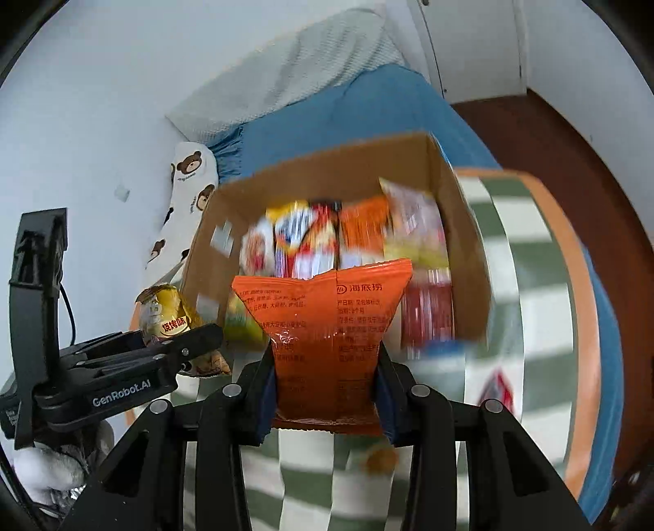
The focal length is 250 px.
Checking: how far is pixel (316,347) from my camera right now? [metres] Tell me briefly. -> Relative to the camera, pixel (316,347) sits at a depth of 0.096 metres.
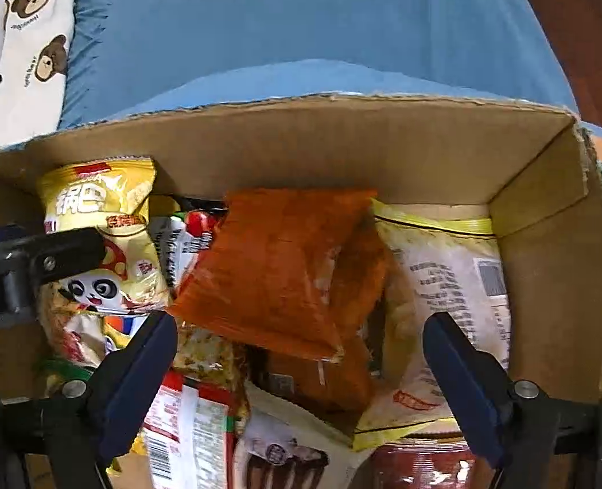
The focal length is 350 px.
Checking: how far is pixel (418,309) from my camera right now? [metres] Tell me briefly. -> Relative to the camera, pixel (418,309) sits at a depth of 0.153 metres.
